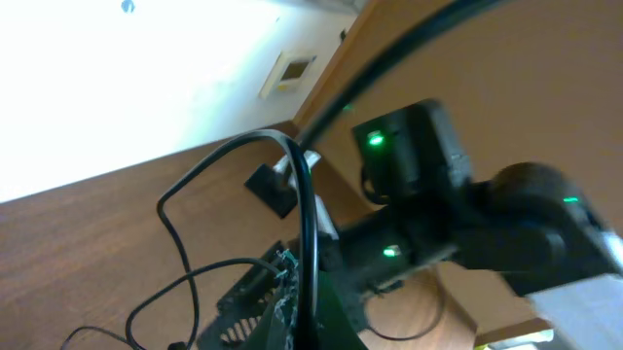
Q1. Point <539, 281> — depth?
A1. 19.5 centimetres.

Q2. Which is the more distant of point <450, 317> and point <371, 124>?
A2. Point <450, 317>.

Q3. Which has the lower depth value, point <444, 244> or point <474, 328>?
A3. Point <444, 244>.

